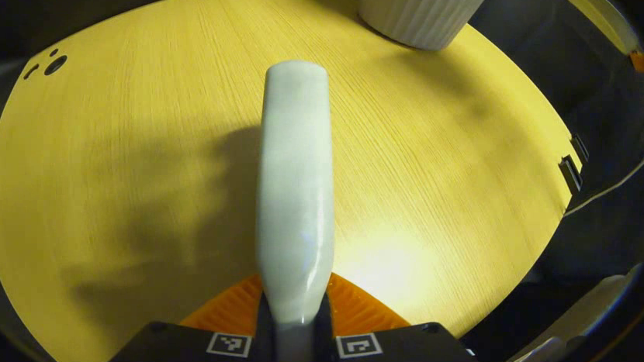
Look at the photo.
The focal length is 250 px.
checking depth order, the white broom handle @ (296, 180) or the surface at (271, 26) nearer the camera?
=> The white broom handle @ (296, 180).
checking depth order, the surface at (360, 105) or the surface at (285, 202) nearer the camera?
=> The surface at (285, 202).
checking depth order, the surface at (103, 277) or the surface at (431, 6) nearer the camera?
=> The surface at (103, 277).
What is the depth value of the surface at (384, 156)?
=> Around 22.5 centimetres.
Would you say the surface at (355, 149) lies more than 40 centimetres from where the camera is? Write 1 for yes and 0 for no.
=> 0
Measure the straight-line distance from the surface at (355, 149) to the white broom handle @ (296, 180).
=> Around 12.1 centimetres.
how far between the surface at (360, 105) and the surface at (431, 6)
=> Around 19.4 centimetres.
